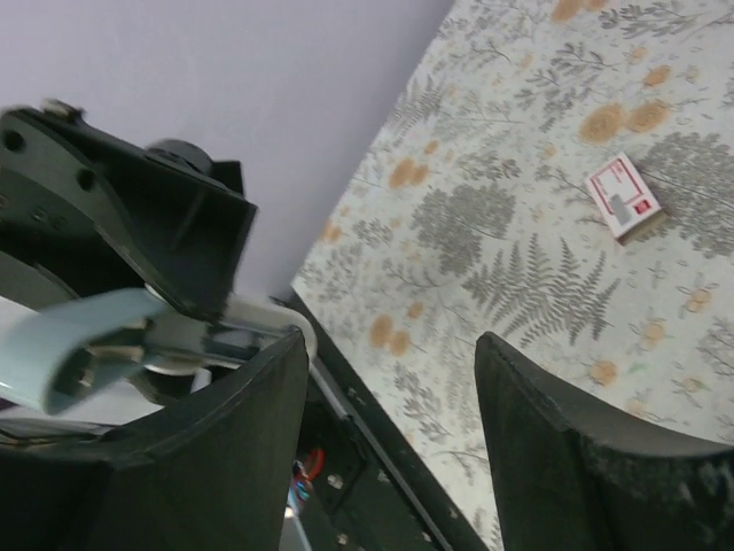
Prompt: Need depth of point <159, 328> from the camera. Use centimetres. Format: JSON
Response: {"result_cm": 16.8}

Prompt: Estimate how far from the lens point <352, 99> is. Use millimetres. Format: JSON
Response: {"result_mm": 768}

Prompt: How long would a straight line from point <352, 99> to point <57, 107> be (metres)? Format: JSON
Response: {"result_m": 0.604}

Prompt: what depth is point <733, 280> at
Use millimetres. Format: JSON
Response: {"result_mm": 296}

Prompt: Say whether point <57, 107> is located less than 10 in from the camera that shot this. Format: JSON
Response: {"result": true}

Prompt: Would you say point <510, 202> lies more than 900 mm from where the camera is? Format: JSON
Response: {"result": false}

